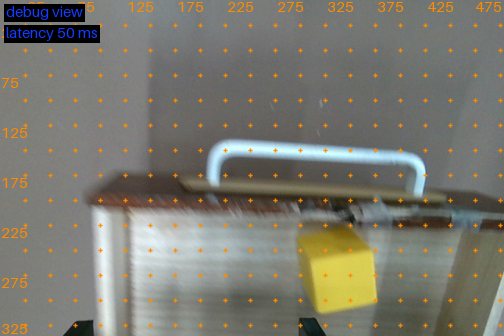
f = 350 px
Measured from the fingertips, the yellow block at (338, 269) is 14 centimeters away.
